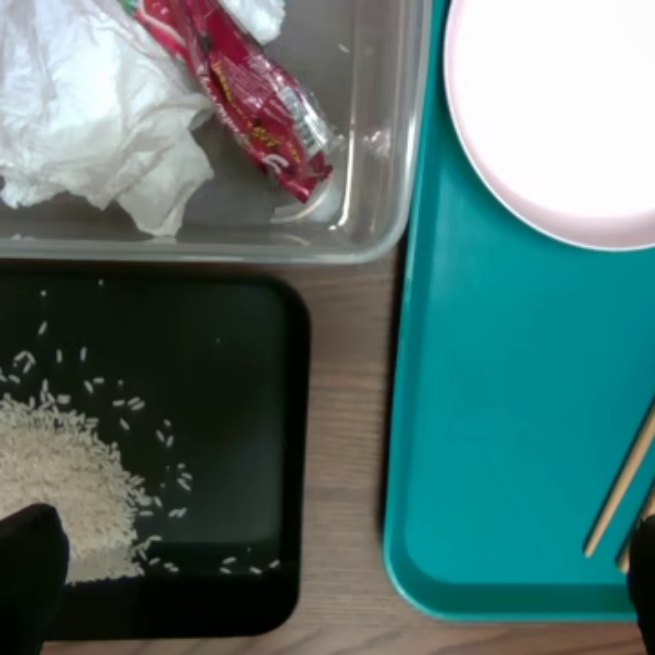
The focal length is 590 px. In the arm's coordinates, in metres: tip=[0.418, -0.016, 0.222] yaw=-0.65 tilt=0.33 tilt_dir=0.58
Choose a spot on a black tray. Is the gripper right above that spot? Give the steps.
Black tray: pixel (201, 337)
Spot straight below the gripper: (300, 332)
Error right in the picture: about -0.052 m
Error up in the picture: about -0.003 m
Picture right, in the arm's axes = (cos(yaw), sin(yaw)) = (cos(-0.65), sin(-0.65)) = (0.796, -0.605)
Picture up, in the arm's axes = (-sin(yaw), cos(yaw)) = (0.605, 0.796)
Move = error right * picture right + error up * picture up = -0.052 * (0.796, -0.605) + (-0.003) * (0.605, 0.796) = (-0.043, 0.029) m
Goal = tip + move = (0.418, -0.016) + (-0.043, 0.029) = (0.375, 0.013) m
Distance to move = sqrt((-0.043)^2 + 0.029^2) = 0.052 m
Lined up (within 0.02 m)? 0.052 >= 0.02, so no
